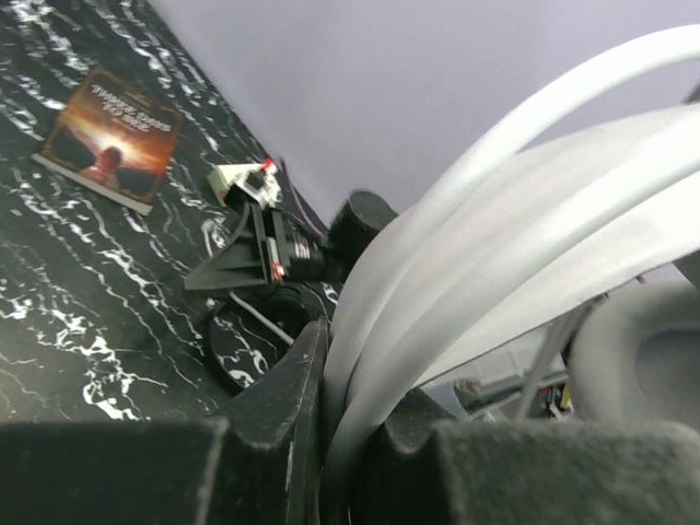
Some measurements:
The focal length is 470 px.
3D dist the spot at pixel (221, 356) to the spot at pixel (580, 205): 0.598 metres
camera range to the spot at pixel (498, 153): 0.082 metres
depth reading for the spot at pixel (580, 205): 0.073 metres
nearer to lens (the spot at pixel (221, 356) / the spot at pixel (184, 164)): the spot at pixel (221, 356)
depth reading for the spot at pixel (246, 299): 0.664 metres
